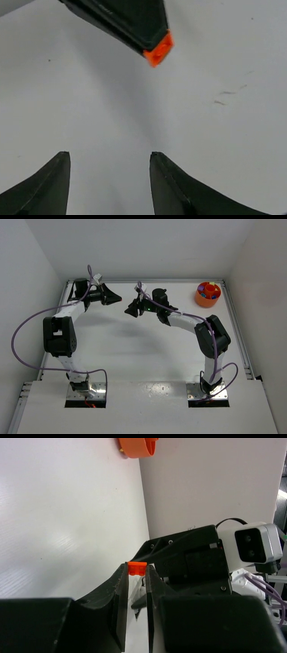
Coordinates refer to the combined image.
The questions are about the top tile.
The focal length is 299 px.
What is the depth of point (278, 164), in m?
0.30
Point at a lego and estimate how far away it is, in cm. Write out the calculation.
Location: (158, 51)
Opposite edges: (147, 61), (172, 38)
Apparent size = sqrt((172 - 147)**2 + (61 - 38)**2) = 34 px
Real size ~ 1.7 cm
Depth = focal length * real size / apparent size = 299 * 1.7 / 34 = 15.0 cm
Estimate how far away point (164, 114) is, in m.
0.37
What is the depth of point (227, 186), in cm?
30.6
